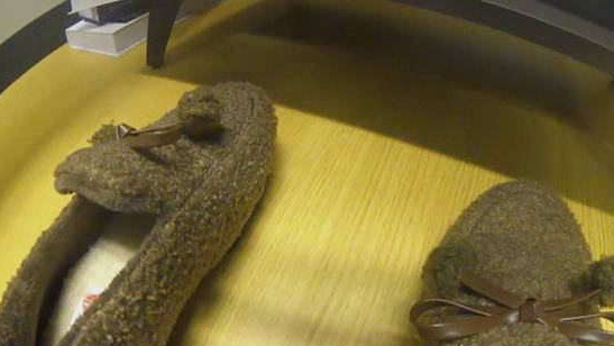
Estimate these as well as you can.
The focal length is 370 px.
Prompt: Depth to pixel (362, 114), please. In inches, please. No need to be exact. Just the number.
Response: 10

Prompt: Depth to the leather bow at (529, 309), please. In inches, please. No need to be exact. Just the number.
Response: 4

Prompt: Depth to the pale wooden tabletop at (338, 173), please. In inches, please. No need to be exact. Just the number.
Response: 9

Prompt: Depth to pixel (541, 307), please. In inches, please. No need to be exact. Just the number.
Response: 4

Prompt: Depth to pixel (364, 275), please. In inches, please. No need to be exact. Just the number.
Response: 7

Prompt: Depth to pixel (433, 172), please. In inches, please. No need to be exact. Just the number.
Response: 9

